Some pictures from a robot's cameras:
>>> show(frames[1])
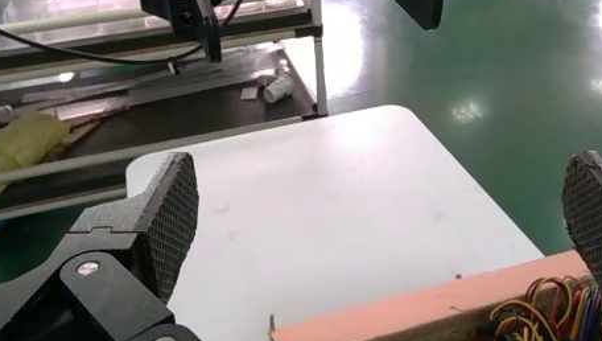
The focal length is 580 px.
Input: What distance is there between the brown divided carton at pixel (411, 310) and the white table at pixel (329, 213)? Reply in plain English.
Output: They're about 19.0 inches apart.
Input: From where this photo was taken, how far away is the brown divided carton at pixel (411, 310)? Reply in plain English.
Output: Its depth is about 17.3 inches.
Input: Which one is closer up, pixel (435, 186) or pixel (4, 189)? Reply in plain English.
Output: Pretty sure it's pixel (435, 186).
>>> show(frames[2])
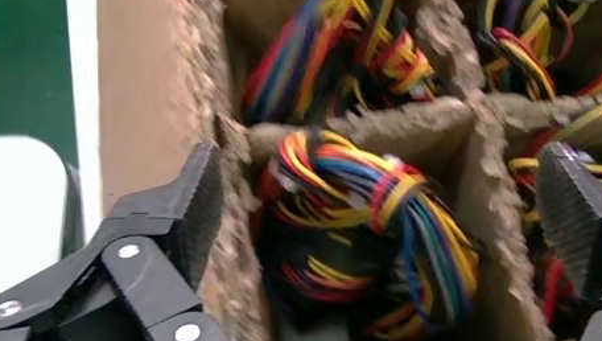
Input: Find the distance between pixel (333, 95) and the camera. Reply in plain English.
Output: The depth is 8.7 inches.
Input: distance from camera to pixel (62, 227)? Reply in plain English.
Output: The camera is 37.9 inches from pixel (62, 227).
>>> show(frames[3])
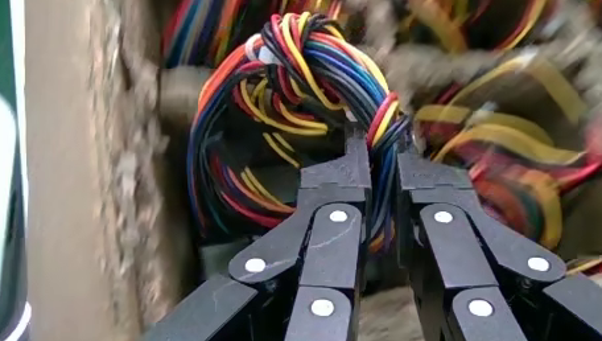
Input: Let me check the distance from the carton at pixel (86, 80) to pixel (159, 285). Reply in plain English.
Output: Roughly 2.8 inches in a straight line.
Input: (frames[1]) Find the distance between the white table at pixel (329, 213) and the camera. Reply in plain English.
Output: The camera is 36.2 inches from the white table at pixel (329, 213).
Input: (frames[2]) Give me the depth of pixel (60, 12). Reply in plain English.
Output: Roughly 54.6 inches.
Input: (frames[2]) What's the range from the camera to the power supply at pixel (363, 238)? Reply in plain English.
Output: Somewhere near 8.1 inches.
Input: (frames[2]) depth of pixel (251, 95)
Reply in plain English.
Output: Its depth is about 8.8 inches.
